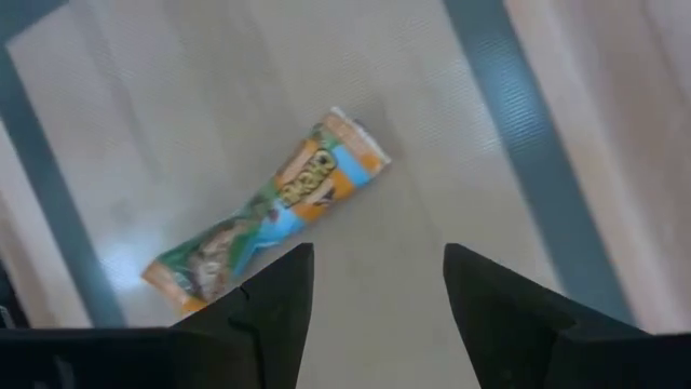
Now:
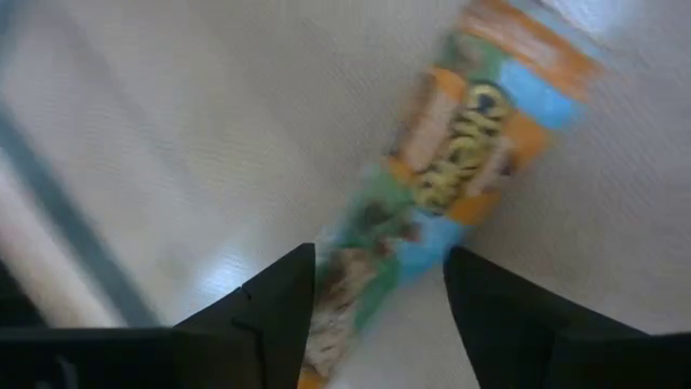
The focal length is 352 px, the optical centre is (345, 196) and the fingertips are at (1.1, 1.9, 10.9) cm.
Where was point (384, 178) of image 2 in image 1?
[270, 183]
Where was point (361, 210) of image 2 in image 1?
[253, 197]
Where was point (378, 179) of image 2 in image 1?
[267, 184]
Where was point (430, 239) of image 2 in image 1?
[281, 220]
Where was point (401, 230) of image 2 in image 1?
[268, 212]
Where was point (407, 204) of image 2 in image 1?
[274, 197]
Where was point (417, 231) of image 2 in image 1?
[275, 214]
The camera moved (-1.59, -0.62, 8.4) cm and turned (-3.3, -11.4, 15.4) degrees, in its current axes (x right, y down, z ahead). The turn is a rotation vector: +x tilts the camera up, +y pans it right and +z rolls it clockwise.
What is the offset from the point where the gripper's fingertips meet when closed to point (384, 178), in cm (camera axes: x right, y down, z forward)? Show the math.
Match in image 1: (270, 183)
Lens distortion: small
Corrected for the turn = (270, 183) rotated by (3.3, 11.4, -15.4) degrees = (337, 174)
Parallax in x = 337 - 384 = -47 px
Pixels from centre = 337 - 345 = -8 px
Depth = (focal length * move right - pixels from centre * move ahead) / parallax = (352 * (-1.59) - (-8) * 8.4) / (-47) = (-559.68 - (-67.2)) / (-47) = -492.48 / (-47) = 10.5 cm
Right of the camera = (x - centre x) * depth / focal length = (384 - 345) * 10.5 / 352 = 1.2 cm
Down from the camera = (y - centre y) * depth / focal length = (178 - 196) * 10.5 / 352 = -0.5 cm
Offset = (right, down, depth) - fingertips = (1.2, -0.5, 10.5) - (1.1, 1.9, 10.9) = (0.1, -2.4, -0.4) cm
If I closed now, would that point be between the fingertips? no
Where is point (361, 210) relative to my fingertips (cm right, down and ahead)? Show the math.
Match in image 1: (253, 197)
Lens distortion: small
Corrected for the turn = (253, 197) rotated by (3.3, 11.4, -15.4) degrees = (325, 192)
Parallax in x = 325 - 361 = -36 px
Pixels from centre = 325 - 345 = -20 px
Depth = (focal length * move right - pixels from centre * move ahead) / parallax = (352 * (-1.59) - (-20) * 8.4) / (-36) = (-559.68 - (-168)) / (-36) = -391.68 / (-36) = 10.9 cm
Right of the camera = (x - centre x) * depth / focal length = (361 - 345) * 10.9 / 352 = 0.5 cm
Down from the camera = (y - centre y) * depth / focal length = (210 - 196) * 10.9 / 352 = 0.4 cm
Offset = (right, down, depth) - fingertips = (0.5, 0.4, 10.9) - (1.1, 1.9, 10.9) = (-0.6, -1.5, 0.0) cm
If I closed now, would that point be between the fingertips? maybe
